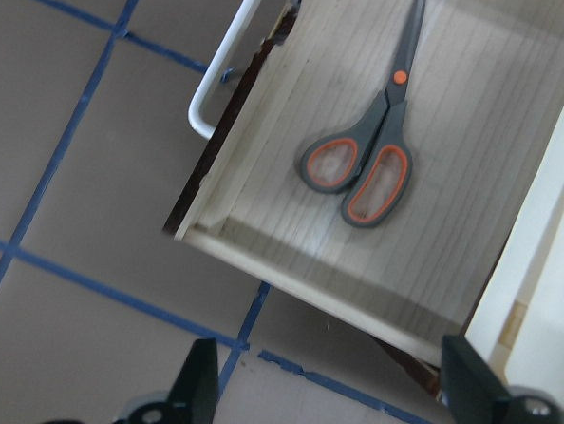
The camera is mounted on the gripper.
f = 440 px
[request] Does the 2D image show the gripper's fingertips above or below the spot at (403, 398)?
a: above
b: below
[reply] a
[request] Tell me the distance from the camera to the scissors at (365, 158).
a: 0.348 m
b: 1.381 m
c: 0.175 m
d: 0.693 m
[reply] a
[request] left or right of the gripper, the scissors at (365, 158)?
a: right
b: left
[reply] a
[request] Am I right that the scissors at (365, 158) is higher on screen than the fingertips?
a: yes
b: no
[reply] a
